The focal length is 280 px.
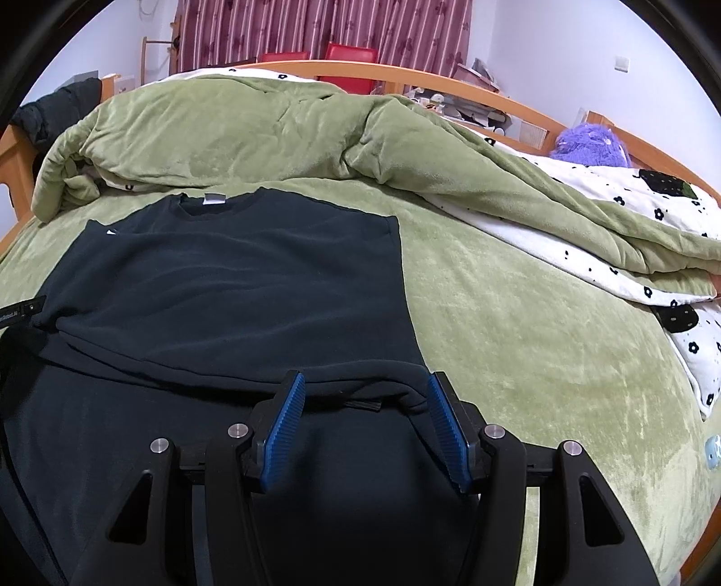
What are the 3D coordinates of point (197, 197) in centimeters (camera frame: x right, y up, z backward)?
(-28.9, 18.9, -38.7)

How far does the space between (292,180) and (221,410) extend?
395 millimetres

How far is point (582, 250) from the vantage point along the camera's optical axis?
36.6cm

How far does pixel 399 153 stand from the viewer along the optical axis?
0.404 metres

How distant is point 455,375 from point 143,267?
330 mm

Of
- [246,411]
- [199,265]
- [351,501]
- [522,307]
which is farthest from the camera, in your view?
[522,307]

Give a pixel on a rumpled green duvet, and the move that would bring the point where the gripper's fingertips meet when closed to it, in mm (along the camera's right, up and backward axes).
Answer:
(252,126), offset (-229, 399, -309)

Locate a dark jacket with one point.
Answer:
(58, 108)

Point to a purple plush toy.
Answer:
(590,144)

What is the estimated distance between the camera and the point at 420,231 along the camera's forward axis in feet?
1.197

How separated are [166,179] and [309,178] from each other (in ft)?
0.986

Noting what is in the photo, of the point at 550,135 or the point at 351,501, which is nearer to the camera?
the point at 351,501

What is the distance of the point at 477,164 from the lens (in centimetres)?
37.8

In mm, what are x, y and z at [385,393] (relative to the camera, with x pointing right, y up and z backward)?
(12, -55, -171)

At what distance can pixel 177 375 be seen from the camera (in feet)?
0.497

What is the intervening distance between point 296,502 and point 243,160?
0.526 m

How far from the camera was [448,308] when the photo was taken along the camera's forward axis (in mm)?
269

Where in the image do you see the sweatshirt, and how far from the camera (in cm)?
[234, 280], 24.0 cm

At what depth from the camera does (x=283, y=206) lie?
0.357m

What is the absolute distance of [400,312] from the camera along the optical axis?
24.0cm

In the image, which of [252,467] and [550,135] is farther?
[550,135]
